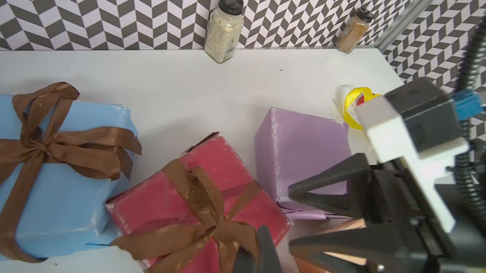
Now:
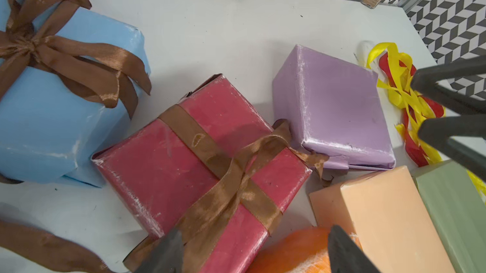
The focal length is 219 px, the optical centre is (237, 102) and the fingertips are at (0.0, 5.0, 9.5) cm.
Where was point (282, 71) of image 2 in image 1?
[261, 130]
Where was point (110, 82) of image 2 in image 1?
[111, 160]
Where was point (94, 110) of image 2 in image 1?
[103, 184]
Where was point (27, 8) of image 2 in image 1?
[33, 115]
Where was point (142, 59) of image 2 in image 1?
[131, 130]
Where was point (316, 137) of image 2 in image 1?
[288, 196]
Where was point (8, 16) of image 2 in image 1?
[20, 127]
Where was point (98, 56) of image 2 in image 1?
[97, 140]
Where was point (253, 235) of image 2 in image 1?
out of view
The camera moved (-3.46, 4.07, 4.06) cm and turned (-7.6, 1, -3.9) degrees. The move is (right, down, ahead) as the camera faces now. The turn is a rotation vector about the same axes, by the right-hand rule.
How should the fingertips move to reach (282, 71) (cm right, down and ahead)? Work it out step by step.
In image 1: (261, 130)
Lens distortion: small, but non-square pixels can throw off triangulation
Depth ~ 31.9 cm
Right of the camera ~ 6.6 cm
Down from the camera ~ -4.3 cm
Offset = (right, down, depth) - fingertips = (6.6, -4.3, 31.9) - (0.0, 5.0, 9.5) = (6.6, -9.3, 22.4) cm
Is that point where the fingertips would close? no
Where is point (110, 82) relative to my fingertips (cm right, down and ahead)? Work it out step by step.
In image 1: (111, 160)
Lens distortion: small, but non-square pixels can throw off triangulation
Depth ~ 17.8 cm
Right of the camera ~ -10.5 cm
Down from the camera ~ -1.5 cm
Offset = (right, down, depth) - fingertips = (-10.5, -1.5, 17.8) - (0.0, 5.0, 9.5) = (-10.5, -6.5, 8.3) cm
Is that point where the fingertips would close? no
